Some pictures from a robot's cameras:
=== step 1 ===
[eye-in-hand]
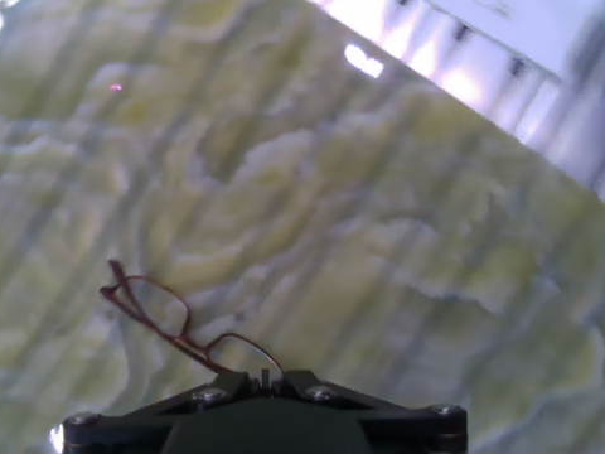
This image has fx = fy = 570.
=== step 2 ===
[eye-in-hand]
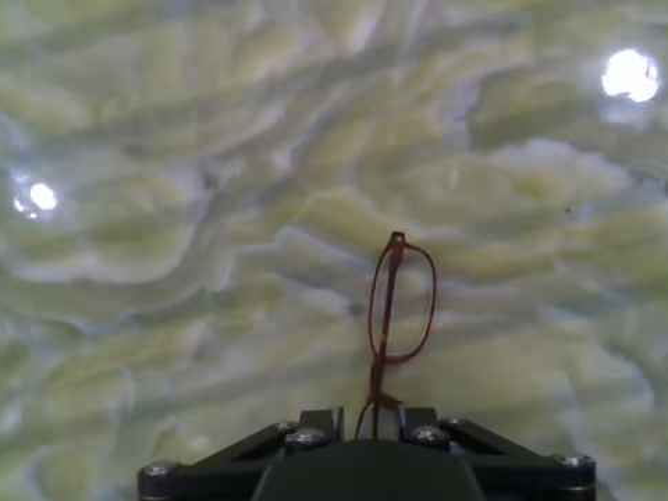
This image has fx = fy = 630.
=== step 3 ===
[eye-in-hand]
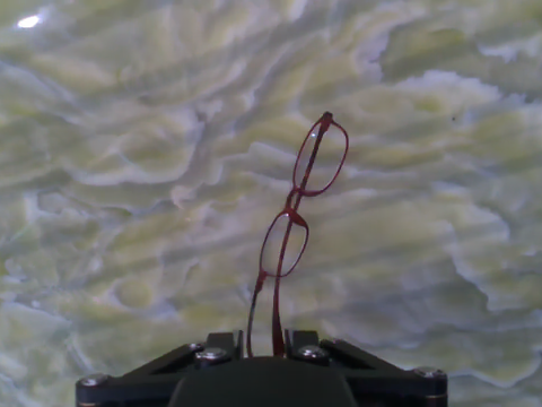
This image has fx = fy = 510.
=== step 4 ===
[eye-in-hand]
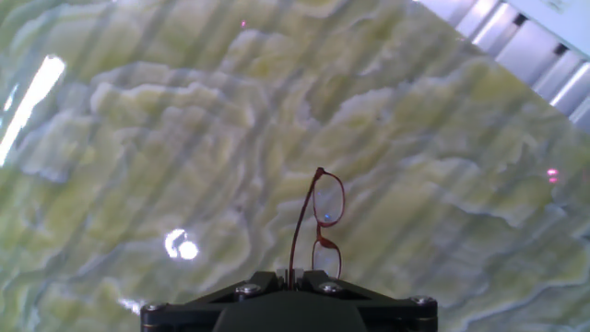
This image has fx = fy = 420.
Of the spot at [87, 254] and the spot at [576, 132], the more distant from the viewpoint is the spot at [87, 254].
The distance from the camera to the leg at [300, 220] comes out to 14.7 inches.
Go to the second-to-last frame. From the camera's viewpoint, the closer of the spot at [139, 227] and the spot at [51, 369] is the spot at [139, 227].
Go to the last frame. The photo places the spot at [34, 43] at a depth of 14.4 inches.
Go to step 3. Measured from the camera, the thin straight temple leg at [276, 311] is 15.0 inches away.
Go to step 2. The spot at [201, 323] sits 10.9 inches from the camera.
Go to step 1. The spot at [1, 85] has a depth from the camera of 13.5 inches.
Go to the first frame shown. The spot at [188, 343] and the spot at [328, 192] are 5.1 inches apart.
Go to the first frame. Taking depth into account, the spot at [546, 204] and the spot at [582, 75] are 3.2 inches apart.
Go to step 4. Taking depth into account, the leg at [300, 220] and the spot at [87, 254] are 8.3 inches apart.
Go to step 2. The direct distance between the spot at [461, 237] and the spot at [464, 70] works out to 2.6 inches.
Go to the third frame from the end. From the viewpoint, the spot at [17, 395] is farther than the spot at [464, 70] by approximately 1.9 inches.
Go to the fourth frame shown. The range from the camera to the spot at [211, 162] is 14.6 inches.
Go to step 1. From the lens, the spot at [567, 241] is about 14.1 inches away.
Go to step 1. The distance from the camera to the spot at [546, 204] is 14.0 inches.
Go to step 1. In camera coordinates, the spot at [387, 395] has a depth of 14.2 inches.
